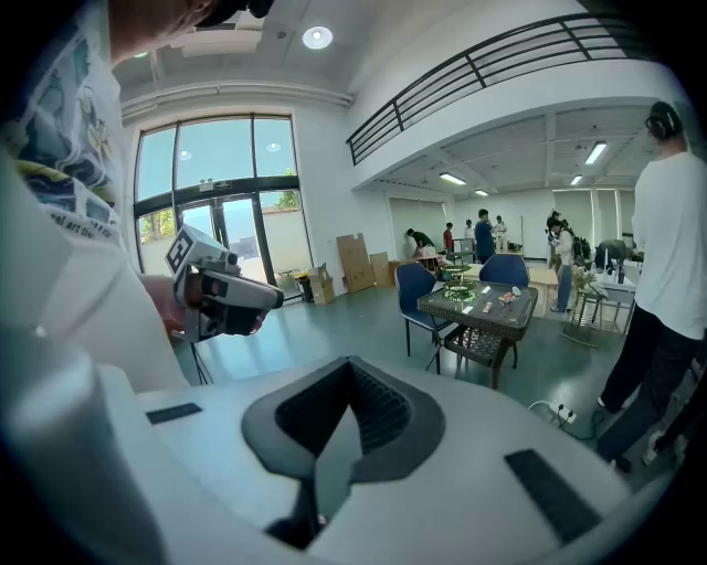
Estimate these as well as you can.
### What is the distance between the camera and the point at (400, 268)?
142 cm.

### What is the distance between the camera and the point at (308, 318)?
269 cm.

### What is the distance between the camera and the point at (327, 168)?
341 cm.

